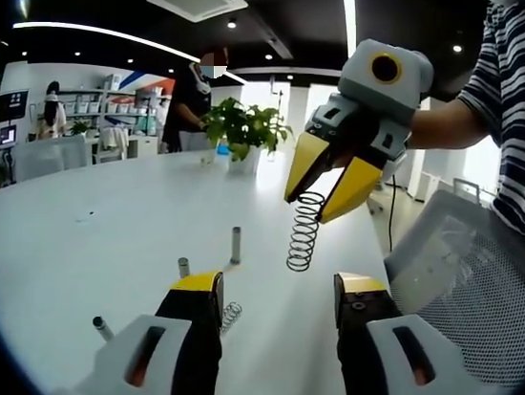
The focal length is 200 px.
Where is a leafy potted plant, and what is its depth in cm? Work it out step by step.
Location: (251, 128)
Edges: (228, 144), (277, 109)
Size in pixels = sqrt((277 - 228)^2 + (144 - 109)^2) = 60 px
Real size ≈ 24.1 cm
Depth = focal length * real size / size in pixels = 200 * 24.1 / 60 = 80.3 cm
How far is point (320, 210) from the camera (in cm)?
10.4
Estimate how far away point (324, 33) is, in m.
2.50
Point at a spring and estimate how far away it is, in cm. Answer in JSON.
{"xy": [232, 312], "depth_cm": 19.1}
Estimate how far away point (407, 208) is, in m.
2.93
